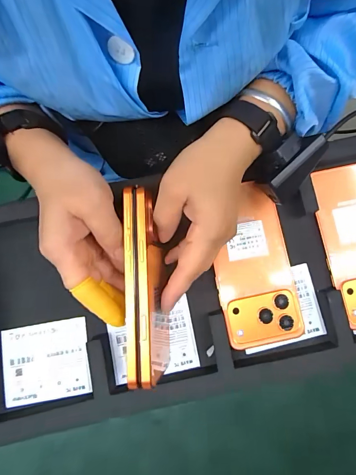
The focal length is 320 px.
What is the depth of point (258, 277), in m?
0.320
